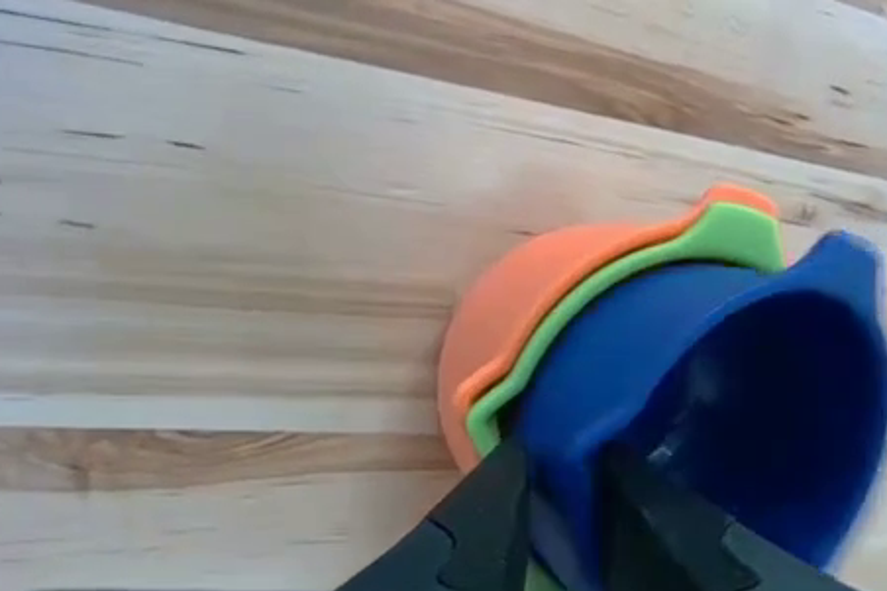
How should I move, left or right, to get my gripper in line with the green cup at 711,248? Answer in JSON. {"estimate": "right"}
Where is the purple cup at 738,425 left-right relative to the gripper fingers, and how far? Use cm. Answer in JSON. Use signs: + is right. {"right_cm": 4.8}
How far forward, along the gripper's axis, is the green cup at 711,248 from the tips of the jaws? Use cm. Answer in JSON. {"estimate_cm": 2.6}
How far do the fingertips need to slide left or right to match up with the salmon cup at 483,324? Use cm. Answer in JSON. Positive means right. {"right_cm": -1.6}
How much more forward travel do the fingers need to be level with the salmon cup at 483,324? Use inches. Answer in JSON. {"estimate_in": 1.7}
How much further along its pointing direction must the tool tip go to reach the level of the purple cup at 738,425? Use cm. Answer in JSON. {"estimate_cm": 4.8}
